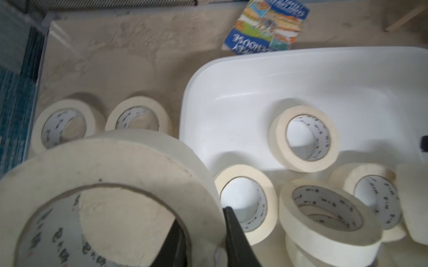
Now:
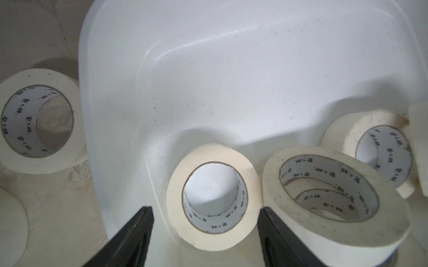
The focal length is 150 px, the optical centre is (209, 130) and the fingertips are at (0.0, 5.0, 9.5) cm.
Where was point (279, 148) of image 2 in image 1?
[293, 178]
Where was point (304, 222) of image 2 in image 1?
[308, 224]
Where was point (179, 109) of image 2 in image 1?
[223, 136]
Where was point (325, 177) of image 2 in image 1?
[328, 206]
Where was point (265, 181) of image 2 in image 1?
[282, 197]
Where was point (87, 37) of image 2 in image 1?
[190, 89]
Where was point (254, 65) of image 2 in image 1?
[279, 116]
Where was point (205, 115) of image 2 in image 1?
[240, 144]
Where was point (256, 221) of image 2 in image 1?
[273, 228]
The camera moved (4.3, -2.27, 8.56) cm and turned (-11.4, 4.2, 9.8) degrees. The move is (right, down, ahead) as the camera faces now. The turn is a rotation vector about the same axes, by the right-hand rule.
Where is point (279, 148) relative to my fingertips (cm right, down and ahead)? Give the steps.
Match in image 1: (293, 178)
Lens distortion: small, but non-square pixels can throw off triangulation
Depth ≈ 21.5 cm
Right of the camera = (x − centre x) × depth ÷ focal length = (279 − 209) × 21.5 ÷ 150 = 10.0 cm
Down from the camera = (y − centre y) × depth ÷ focal length = (148 − 130) × 21.5 ÷ 150 = 2.6 cm
Offset = (right, down, depth) − fingertips = (10.0, 2.6, 21.5) − (0.0, 5.0, 9.5) = (10.0, -2.4, 12.0) cm
Would closing now pinch that exact spot? no
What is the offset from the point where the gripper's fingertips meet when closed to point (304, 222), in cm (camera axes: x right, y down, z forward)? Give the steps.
Match in image 1: (308, 224)
Lens distortion: small
Without the rotation = (308, 224) rotated by (11.4, -4.2, -9.8) degrees = (296, 169)
Disparity in y = 169 − 222 = -53 px
Pixels from centre = 169 − 130 = 39 px
Depth = (focal length × move down − pixels from centre × move ahead) ÷ disparity = (150 × (-2.27) − 39 × 8.56) ÷ (-53) = (-340.5 − 333.84) ÷ (-53) = -674.34 ÷ (-53) = 12.7 cm
Right of the camera ≈ 8.1 cm
Down from the camera ≈ 7.3 cm
Offset = (right, down, depth) − fingertips = (8.1, 7.3, 12.7) − (0.0, 5.0, 9.5) = (8.1, 2.3, 3.2) cm
Would closing now pinch that exact spot? no
